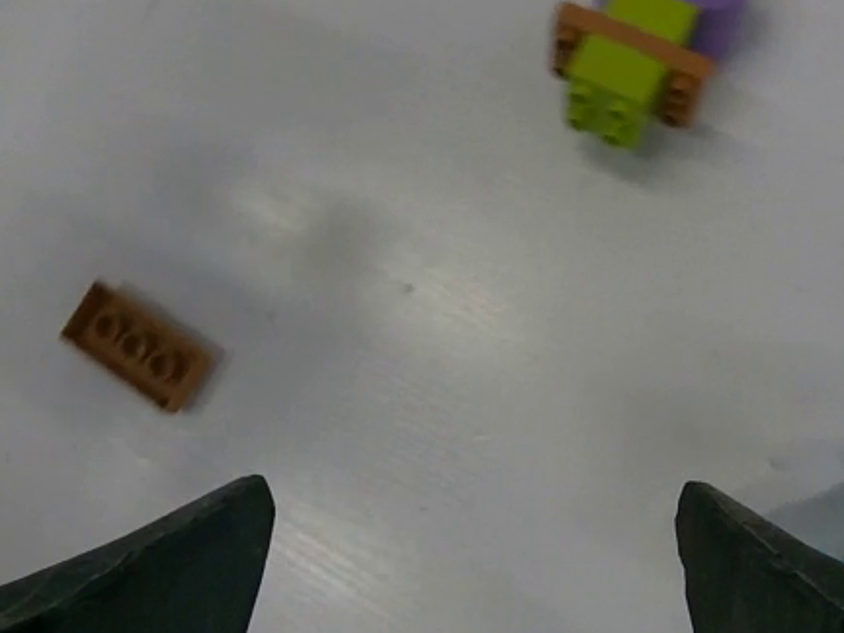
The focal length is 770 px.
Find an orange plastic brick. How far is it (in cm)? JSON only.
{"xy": [120, 335], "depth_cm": 33.6}
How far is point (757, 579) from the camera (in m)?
0.10
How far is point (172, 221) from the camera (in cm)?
34.9
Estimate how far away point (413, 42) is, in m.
0.34
